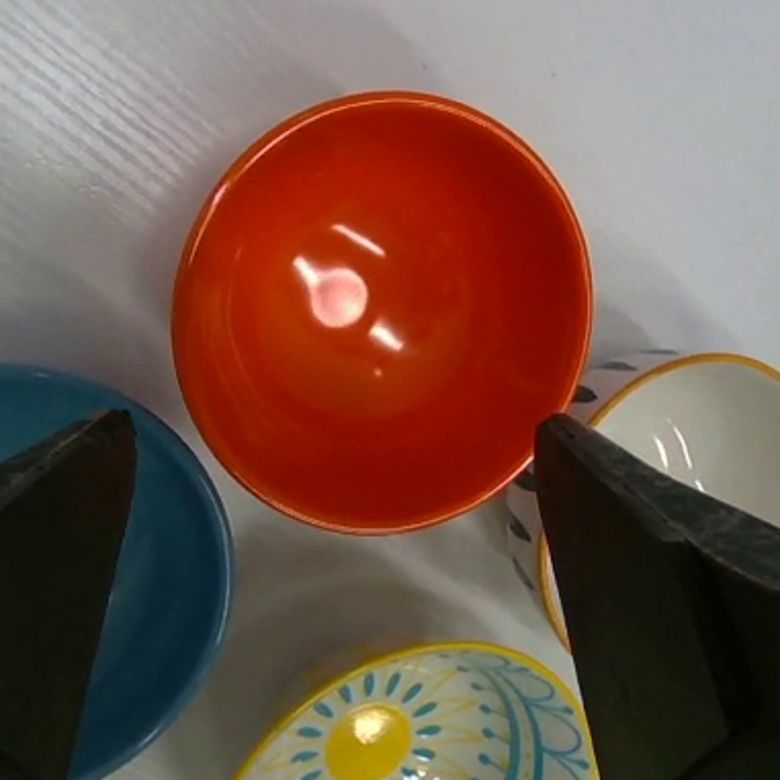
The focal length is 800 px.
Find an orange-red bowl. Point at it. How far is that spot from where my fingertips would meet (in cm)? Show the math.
Where the fingertips would meet: pixel (336, 426), depth: about 14.9 cm
Orange-red bowl: pixel (383, 308), depth: about 24.2 cm
Ahead = object depth - fingertip depth = 24.2 - 14.9 = 9.3 cm
Right of the fingertips: about 1.1 cm
Down from the fingertips: about -2.5 cm
Straight-line distance = sqrt(ahead^2 + right^2 + down^2) = sqrt(9.3^2 + 1.1^2 + (-2.5)^2) = 9.7 cm
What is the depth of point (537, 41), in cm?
26.0
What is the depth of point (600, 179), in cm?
27.6
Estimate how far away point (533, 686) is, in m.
0.24
